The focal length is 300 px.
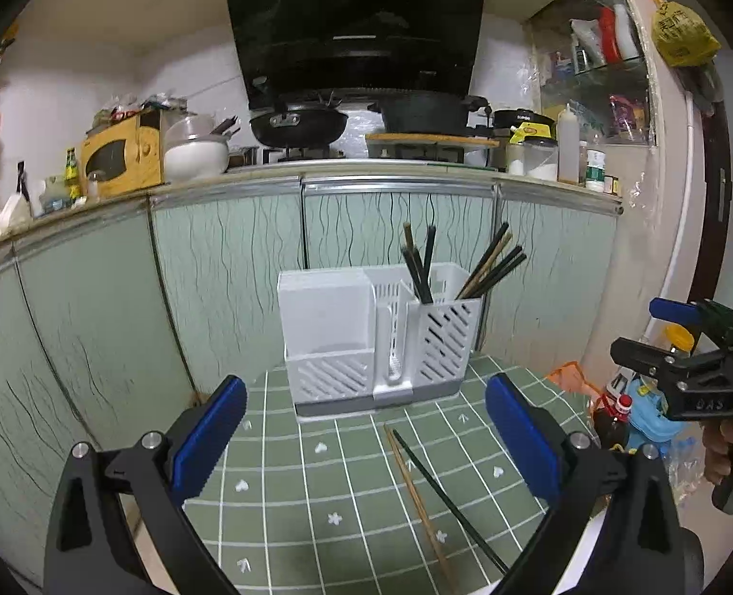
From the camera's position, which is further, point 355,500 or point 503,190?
point 503,190

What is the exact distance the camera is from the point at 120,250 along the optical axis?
532 mm

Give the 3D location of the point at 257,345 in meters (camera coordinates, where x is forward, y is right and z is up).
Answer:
(0.789, -0.308, -0.135)

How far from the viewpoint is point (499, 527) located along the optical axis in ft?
0.70

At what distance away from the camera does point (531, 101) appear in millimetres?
953

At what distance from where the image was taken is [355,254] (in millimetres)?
682

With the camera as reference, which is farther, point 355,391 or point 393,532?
point 355,391

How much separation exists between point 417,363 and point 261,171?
543 millimetres

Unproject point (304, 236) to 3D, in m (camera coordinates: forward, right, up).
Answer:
(0.665, -0.143, 0.142)

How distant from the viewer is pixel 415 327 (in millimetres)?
340

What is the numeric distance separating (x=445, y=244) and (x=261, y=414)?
1.739 feet

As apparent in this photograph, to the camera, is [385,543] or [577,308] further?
[577,308]

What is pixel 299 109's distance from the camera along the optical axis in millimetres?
692

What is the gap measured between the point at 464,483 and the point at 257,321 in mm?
650

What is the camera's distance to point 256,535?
0.681ft

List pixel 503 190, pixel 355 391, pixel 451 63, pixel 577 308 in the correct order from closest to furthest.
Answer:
pixel 355 391 → pixel 503 190 → pixel 577 308 → pixel 451 63

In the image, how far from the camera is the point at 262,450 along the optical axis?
31.5 cm

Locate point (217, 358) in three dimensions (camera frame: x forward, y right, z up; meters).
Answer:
(0.814, -0.458, -0.188)

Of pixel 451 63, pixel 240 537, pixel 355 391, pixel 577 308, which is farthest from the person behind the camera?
pixel 451 63

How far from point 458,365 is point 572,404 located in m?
0.21

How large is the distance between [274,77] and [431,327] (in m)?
1.13

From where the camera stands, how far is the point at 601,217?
611 mm

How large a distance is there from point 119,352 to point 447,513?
2.465ft
